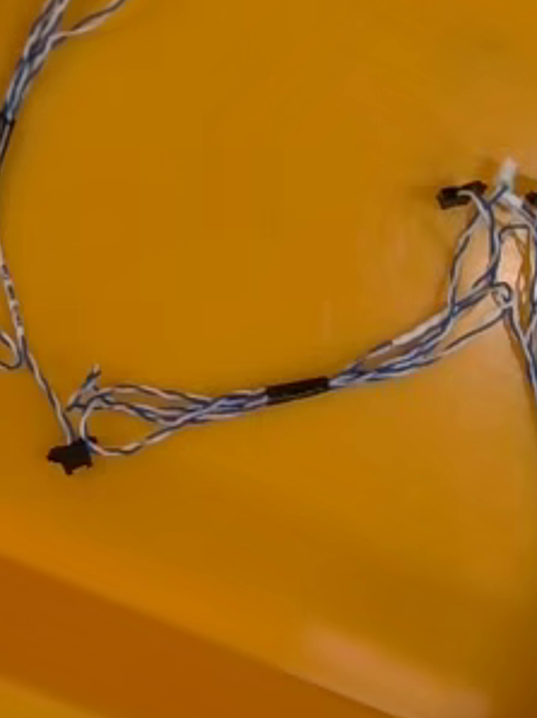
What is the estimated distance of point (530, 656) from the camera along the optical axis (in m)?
0.33

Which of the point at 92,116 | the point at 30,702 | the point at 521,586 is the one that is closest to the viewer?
the point at 30,702

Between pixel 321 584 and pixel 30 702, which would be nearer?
pixel 30 702

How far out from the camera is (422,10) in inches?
11.42

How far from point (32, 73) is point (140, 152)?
3.9 cm

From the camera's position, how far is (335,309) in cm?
29.7

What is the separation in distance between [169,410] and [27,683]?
0.09 m

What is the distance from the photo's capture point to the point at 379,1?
0.29m

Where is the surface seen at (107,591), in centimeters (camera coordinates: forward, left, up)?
(29.5, 5.0, -7.2)

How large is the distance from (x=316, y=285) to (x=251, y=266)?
0.83 inches

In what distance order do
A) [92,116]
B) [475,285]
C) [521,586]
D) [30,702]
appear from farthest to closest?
[521,586] > [475,285] > [92,116] > [30,702]

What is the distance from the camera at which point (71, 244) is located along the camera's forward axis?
0.28m

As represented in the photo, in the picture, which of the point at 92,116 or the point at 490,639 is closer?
the point at 92,116

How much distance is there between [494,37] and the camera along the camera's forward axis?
296mm

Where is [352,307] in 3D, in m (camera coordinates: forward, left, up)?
(0.299, -0.025, 0.016)

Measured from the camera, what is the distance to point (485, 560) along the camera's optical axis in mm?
322

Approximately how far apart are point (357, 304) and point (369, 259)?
0.048ft

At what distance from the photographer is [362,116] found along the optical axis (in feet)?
0.95

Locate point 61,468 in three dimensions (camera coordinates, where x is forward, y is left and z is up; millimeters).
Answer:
(285, 63, -33)

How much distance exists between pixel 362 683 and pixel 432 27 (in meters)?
0.21

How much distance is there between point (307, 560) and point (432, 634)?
50 millimetres

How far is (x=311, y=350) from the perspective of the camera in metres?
0.30

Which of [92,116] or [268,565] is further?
[268,565]
